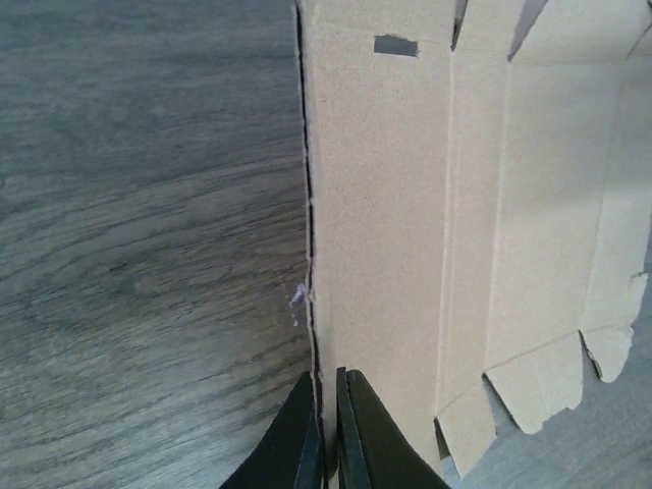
1. which is deeper the spot at pixel (373, 53) or the paper box at (458, 204)
The paper box at (458, 204)
2. Q: distance between the paper box at (458, 204) and the spot at pixel (553, 292)? Answer in millimeters.
Approx. 101 mm
3. Say the depth of the spot at pixel (427, 113). Answer in millimeters.
Approx. 194 mm
4. Is the spot at pixel (553, 292) or the spot at pixel (140, 392) the nearer one?
The spot at pixel (140, 392)
5. Find the depth of the spot at pixel (52, 308). Answer in millimeters.
Approx. 180 mm
